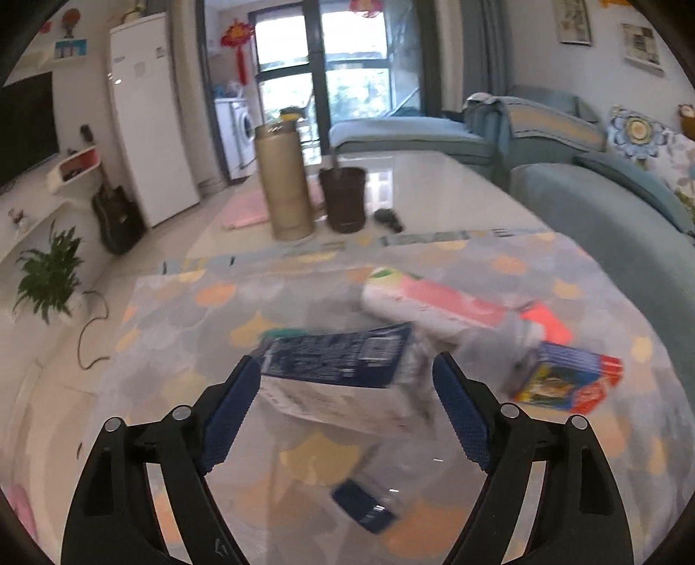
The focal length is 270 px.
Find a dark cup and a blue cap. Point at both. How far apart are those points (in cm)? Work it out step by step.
Dark cup: pixel (343, 200), depth ~ 38.6 cm
Blue cap: pixel (365, 506), depth ~ 10.6 cm
Difference in the image plane ~ 24.7 cm
Depth difference = 38.6 - 10.6 = 28.0 cm
Distance = sqrt(difference in the image plane**2 + depth difference**2) = sqrt(24.7**2 + 28.0**2) = 37.3 cm
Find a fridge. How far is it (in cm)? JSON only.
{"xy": [148, 122], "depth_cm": 118.8}
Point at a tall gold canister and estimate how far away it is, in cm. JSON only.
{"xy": [285, 183], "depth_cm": 34.5}
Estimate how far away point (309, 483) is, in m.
0.15
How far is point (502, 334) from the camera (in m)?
0.19
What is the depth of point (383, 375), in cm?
10.2
